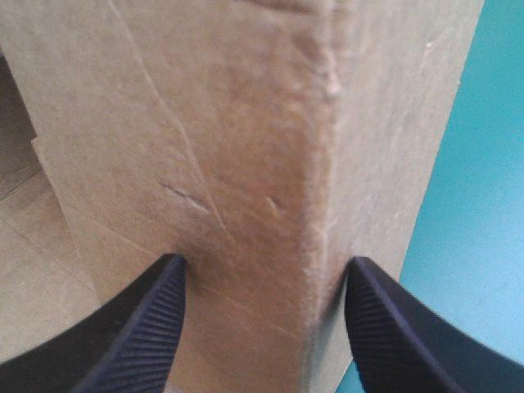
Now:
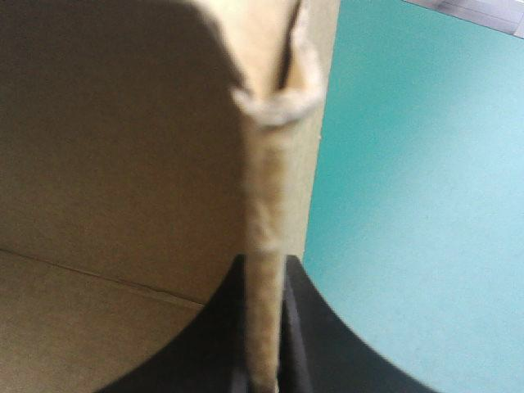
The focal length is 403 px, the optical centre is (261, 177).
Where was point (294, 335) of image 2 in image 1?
on the gripper
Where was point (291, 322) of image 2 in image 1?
on the gripper
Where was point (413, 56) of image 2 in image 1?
out of view
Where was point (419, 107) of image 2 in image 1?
out of view
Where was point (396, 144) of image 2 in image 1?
out of view
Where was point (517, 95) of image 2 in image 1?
out of view
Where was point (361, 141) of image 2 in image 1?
[504, 95]
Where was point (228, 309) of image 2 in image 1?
on the gripper
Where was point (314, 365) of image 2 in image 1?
on the gripper
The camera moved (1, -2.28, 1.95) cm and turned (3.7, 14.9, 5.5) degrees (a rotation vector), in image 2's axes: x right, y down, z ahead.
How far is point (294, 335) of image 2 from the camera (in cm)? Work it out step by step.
Same point in image 1: it moves with the camera, so can't triangulate
Estimated depth ~ 7.8 cm
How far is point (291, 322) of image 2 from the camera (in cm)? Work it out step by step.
Same point in image 1: it moves with the camera, so can't triangulate
Estimated depth ~ 8.3 cm
